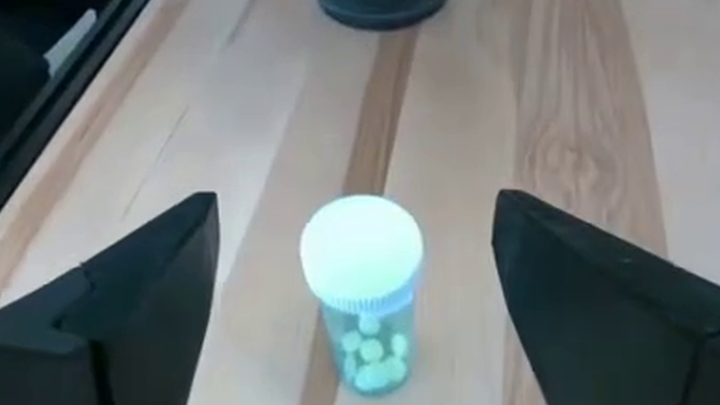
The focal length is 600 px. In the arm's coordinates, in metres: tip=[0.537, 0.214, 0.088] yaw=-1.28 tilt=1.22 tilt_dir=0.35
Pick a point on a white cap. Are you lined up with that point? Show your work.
White cap: pixel (362, 290)
Spot straight below the gripper: (371, 289)
Offset right in the image ~ -0.001 m
Offset up in the image ~ -0.001 m
Image right, in the arm's axes = (cos(yaw), sin(yaw)) = (cos(-1.28), sin(-1.28)) = (0.287, -0.958)
Image up, in the arm's axes = (-sin(yaw), cos(yaw)) = (0.958, 0.287)
Move = offset right * image right + offset up * image up = -0.001 * (0.287, -0.958) + (-0.001) * (0.958, 0.287) = (-0.001, 0.001) m
Goal = tip + move = (0.537, 0.214) + (-0.001, 0.001) = (0.536, 0.215) m
Length of the move = sqrt((-0.001)**2 + 0.001**2) = 0.001 m
Lined up (within 0.02 m)? 0.001 < 0.02, so yes
